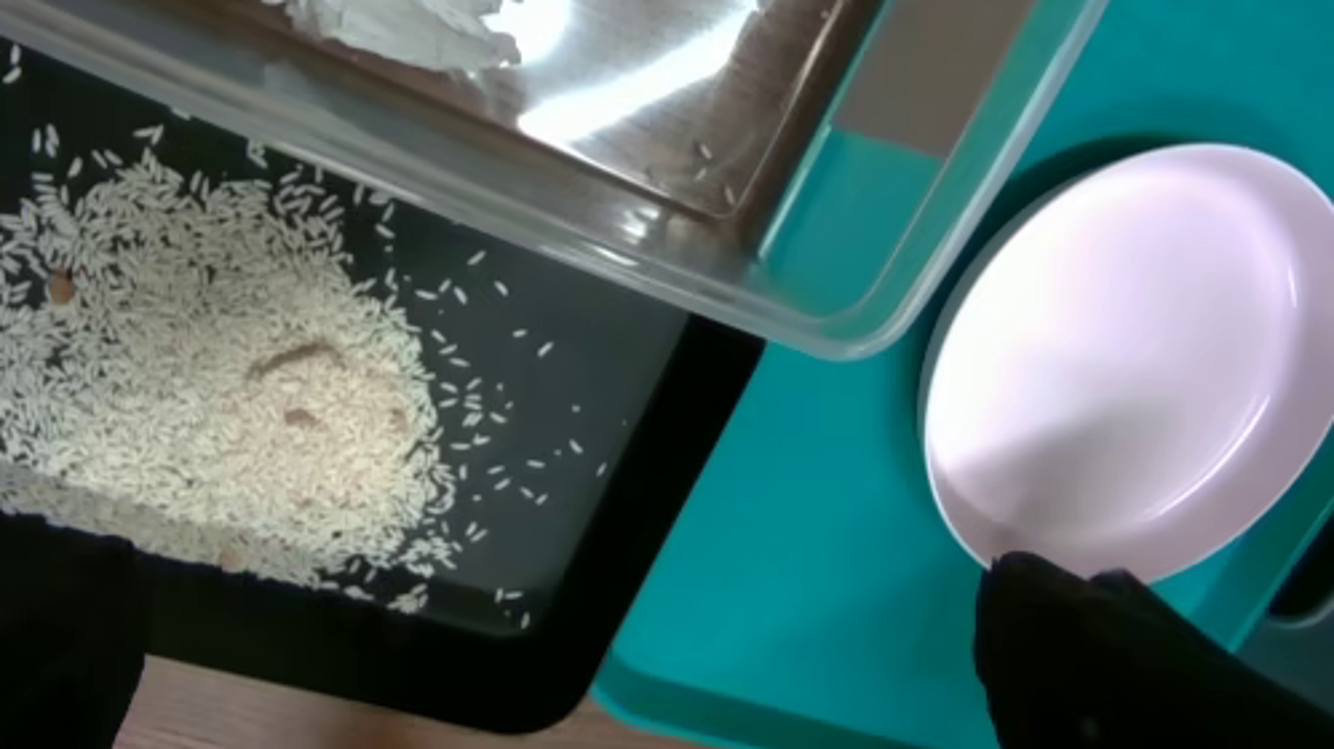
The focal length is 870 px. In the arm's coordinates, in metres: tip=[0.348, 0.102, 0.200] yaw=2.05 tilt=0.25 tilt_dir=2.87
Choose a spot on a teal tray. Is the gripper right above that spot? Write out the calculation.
Teal tray: at (797, 627)
Going straight down, the gripper lands at: (460, 216)
Offset right in the image ≈ 0.137 m
Offset up in the image ≈ -0.181 m
Image right, in the arm's axes = (cos(yaw), sin(yaw)) = (cos(2.05), sin(2.05)) = (-0.461, 0.887)
Image up, in the arm's axes = (-sin(yaw), cos(yaw)) = (-0.887, -0.461)
Move = offset right * image right + offset up * image up = 0.137 * (-0.461, 0.887) + (-0.181) * (-0.887, -0.461) = (0.097, 0.205) m
New position = tip + move = (0.348, 0.102) + (0.097, 0.205) = (0.445, 0.307) m
Length of the move = sqrt(0.097^2 + 0.205^2) = 0.227 m
Lined up (within 0.02 m)? 0.227 >= 0.02, so no
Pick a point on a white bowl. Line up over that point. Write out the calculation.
White bowl: at (1142, 354)
Going straight down, the gripper lands at: (460, 216)
Offset right in the image ≈ 0.273 m
Offset up in the image ≈ -0.064 m
Image right, in the arm's axes = (cos(yaw), sin(yaw)) = (cos(2.05), sin(2.05)) = (-0.461, 0.887)
Image up, in the arm's axes = (-sin(yaw), cos(yaw)) = (-0.887, -0.461)
Move = offset right * image right + offset up * image up = 0.273 * (-0.461, 0.887) + (-0.064) * (-0.887, -0.461) = (-0.069, 0.272) m
New position = tip + move = (0.348, 0.102) + (-0.069, 0.272) = (0.279, 0.374) m
Length of the move = sqrt((-0.069)^2 + 0.272^2) = 0.281 m
Already lined up (within 0.02 m)? 0.281 >= 0.02, so no
